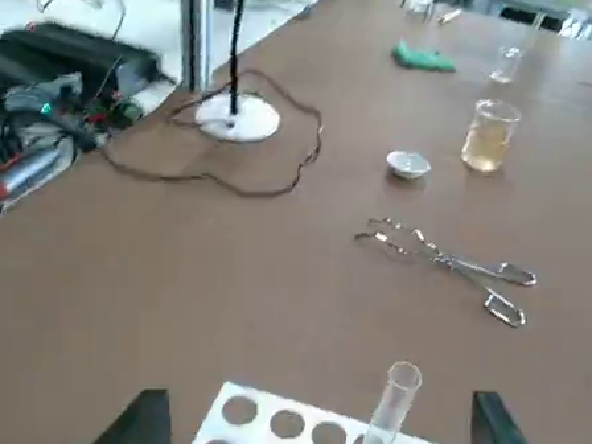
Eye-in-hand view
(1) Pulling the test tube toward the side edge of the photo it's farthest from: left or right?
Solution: left
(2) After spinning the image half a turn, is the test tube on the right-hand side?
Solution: no
